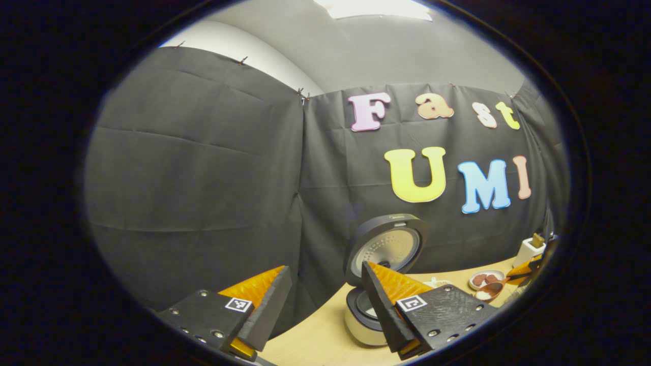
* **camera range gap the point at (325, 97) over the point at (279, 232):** 33.4 centimeters
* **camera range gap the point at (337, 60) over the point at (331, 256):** 121.6 centimeters
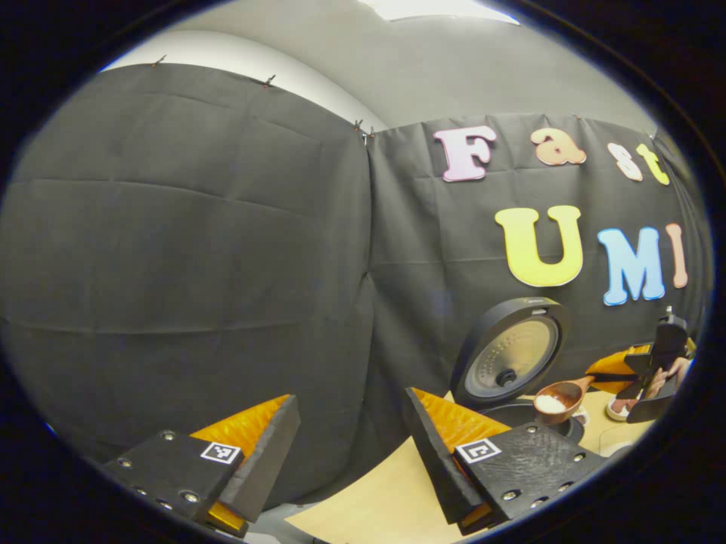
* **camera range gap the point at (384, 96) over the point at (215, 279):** 180.9 centimeters
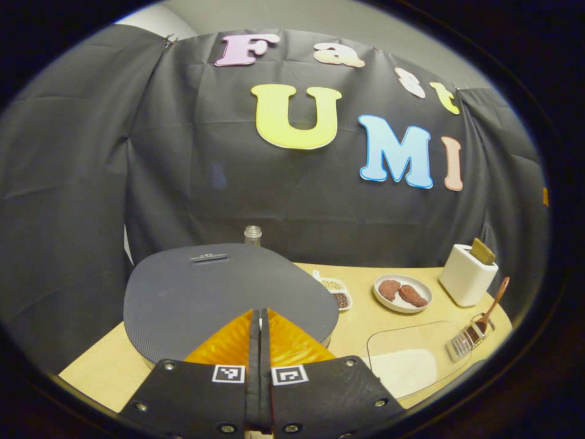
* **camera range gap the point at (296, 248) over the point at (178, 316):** 58.3 centimeters
